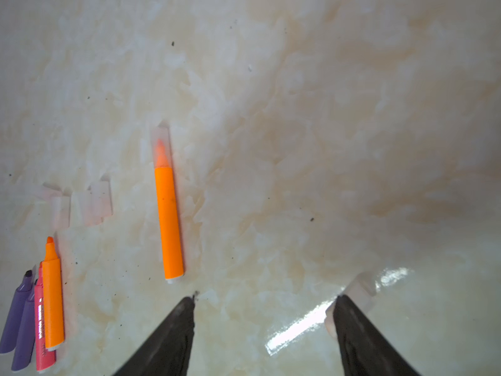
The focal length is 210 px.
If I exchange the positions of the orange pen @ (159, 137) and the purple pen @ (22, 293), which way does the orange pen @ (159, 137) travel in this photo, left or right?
left

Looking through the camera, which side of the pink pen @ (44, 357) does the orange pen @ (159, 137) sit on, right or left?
right

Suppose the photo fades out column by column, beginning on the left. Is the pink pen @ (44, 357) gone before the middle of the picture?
yes

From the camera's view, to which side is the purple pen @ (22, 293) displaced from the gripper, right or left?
left

